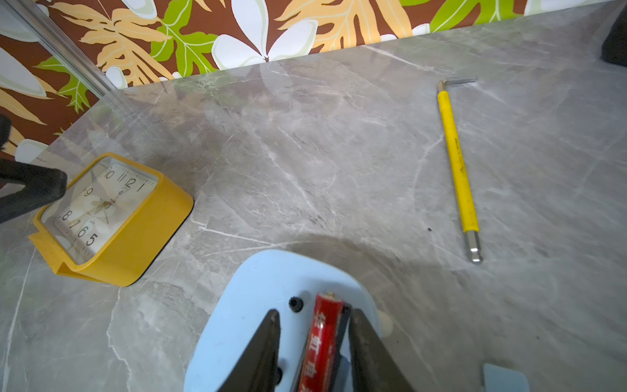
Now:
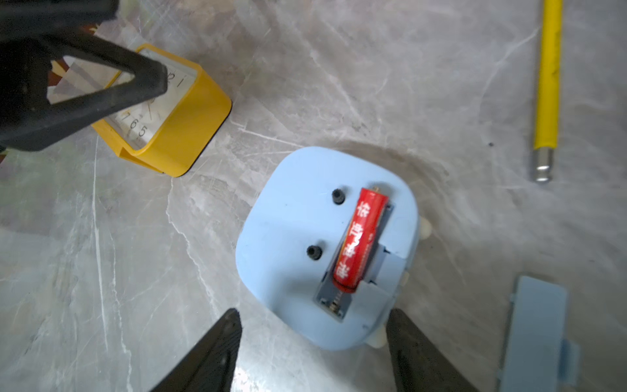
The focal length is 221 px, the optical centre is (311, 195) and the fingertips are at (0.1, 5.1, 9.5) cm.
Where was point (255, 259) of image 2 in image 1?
[207, 391]
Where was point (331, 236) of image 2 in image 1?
[291, 351]
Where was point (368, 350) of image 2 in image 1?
out of view
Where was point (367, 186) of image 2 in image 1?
[322, 291]
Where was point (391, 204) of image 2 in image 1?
[347, 306]
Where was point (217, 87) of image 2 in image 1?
[179, 189]
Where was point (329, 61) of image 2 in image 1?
[286, 161]
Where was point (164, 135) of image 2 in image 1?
[114, 245]
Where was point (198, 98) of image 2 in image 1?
[157, 203]
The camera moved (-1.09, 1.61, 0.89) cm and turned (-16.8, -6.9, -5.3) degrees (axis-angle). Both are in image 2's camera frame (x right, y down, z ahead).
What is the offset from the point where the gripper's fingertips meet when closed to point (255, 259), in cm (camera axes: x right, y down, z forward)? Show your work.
Match in image 1: (207, 391)
Lens distortion: small, but non-square pixels can throw off triangulation
Estimated depth: about 12.3 cm
Right of the camera: about -3.1 cm
Down from the camera: about 3.4 cm
From the fingertips = (right, down, depth) - fingertips = (-3.1, 3.4, 12.3) - (0.1, 5.1, 9.5) = (-3.2, -1.7, 2.8) cm
Would closing now pinch that exact spot? no
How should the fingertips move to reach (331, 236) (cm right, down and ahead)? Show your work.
Match in image 1: (291, 351)
Lens distortion: small, but non-square pixels can throw off triangulation
Estimated depth: about 11.3 cm
Right of the camera = (x - centre x) * depth / focal length = (331 - 311) * 11.3 / 221 = 1.0 cm
Down from the camera = (y - centre y) * depth / focal length = (236 - 195) * 11.3 / 221 = 2.1 cm
From the fingertips = (right, down, depth) - fingertips = (1.0, 2.1, 11.3) - (0.1, 5.1, 9.5) = (0.9, -3.0, 1.8) cm
Would closing now pinch that exact spot? no
